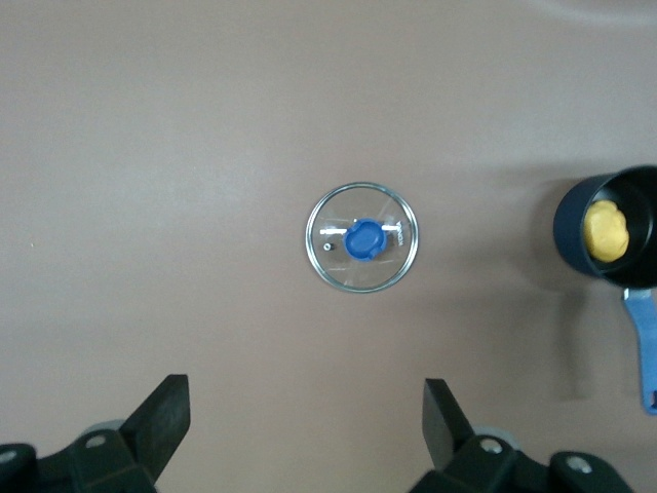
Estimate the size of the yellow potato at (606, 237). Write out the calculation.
Physical span ≈ 8.7 cm
Opposite edges: (606, 200), (606, 261)
Span in the image = 261 − 200 = 61 px
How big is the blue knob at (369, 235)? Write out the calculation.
Physical span ≈ 6.0 cm
Opposite edges: (350, 255), (380, 225)
Span in the image = √((380 − 350)² + (255 − 225)²) = 42 px
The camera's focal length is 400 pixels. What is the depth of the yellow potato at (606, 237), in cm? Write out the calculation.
Depth = focal length × physical span ÷ span in the image = 400 × 8.7 ÷ 61 = 57.0 cm
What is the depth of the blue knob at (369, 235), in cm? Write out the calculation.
Depth = focal length × physical span ÷ span in the image = 400 × 6.0 ÷ 42 = 57.1 cm
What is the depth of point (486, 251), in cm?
62.0
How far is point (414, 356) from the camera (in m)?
0.633
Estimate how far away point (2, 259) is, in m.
0.631
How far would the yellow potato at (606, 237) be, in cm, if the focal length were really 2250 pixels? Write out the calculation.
Depth = focal length × physical span ÷ span in the image = 2250 × 8.7 ÷ 61 = 320.9 cm
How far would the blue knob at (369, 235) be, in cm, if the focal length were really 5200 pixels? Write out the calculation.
Depth = focal length × physical span ÷ span in the image = 5200 × 6.0 ÷ 42 = 742.9 cm
